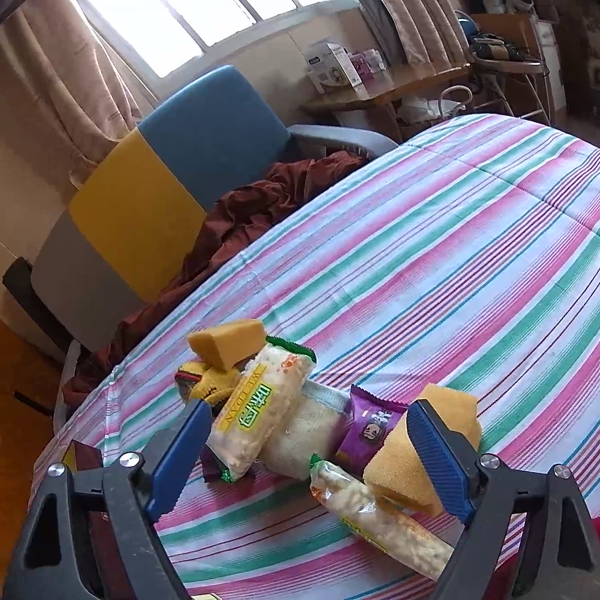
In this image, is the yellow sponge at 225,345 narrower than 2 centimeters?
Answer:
nope
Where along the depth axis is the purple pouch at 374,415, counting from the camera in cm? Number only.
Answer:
16.2
